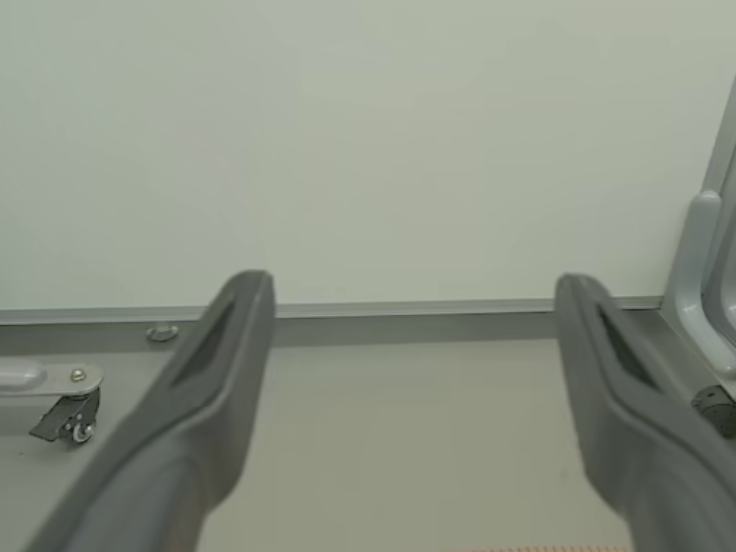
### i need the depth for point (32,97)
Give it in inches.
26.4 inches.

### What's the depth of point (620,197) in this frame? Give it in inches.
32.3 inches.

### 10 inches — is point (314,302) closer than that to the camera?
No.

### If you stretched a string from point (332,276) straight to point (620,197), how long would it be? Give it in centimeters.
35.1 centimeters.

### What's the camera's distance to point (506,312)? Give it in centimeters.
88.4 centimeters.

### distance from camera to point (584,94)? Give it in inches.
29.5 inches.

